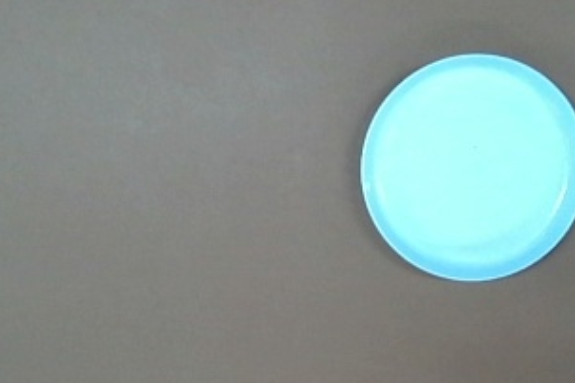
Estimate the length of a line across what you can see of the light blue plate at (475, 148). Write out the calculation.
True span ≈ 18.3 cm
Opposite edges: (474, 55), (474, 279)
Apparent span = 279 − 55 = 224 px
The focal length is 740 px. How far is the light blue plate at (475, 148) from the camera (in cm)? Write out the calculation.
Depth = focal length × true span ÷ apparent span = 740 × 18.3 ÷ 224 = 60.5 cm
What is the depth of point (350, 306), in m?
0.648
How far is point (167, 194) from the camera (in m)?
0.640
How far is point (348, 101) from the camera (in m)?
0.617
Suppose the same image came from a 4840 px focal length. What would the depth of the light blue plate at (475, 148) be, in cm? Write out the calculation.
Depth = focal length × true span ÷ apparent span = 4840 × 18.3 ÷ 224 = 395.4 cm
